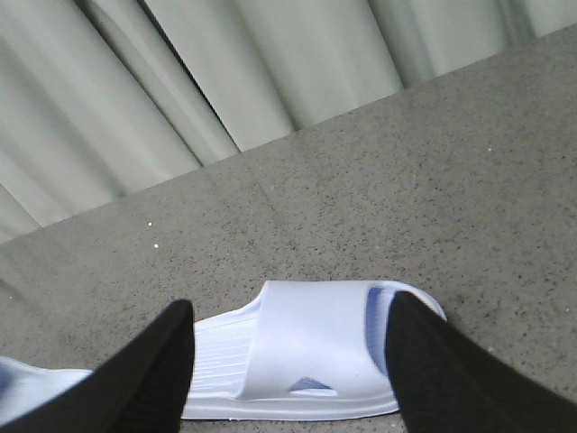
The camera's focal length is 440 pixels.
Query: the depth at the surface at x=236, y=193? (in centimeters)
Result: Estimated at 59.9 cm.
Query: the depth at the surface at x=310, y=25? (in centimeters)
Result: Estimated at 58.7 cm.
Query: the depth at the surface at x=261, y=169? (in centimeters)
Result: Estimated at 62.0 cm.
